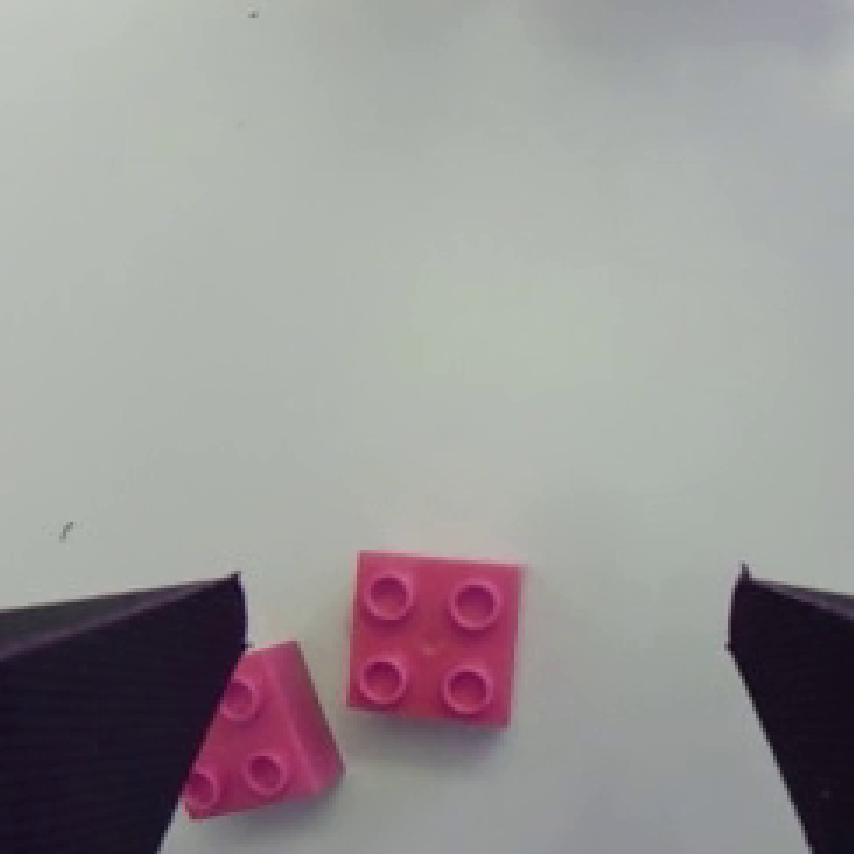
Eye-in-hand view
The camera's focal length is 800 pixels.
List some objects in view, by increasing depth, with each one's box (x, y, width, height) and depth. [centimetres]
pink toy brick: [346, 553, 176, 175]; 14.3 cm
pink toy brick: [182, 640, 161, 179]; 14.3 cm

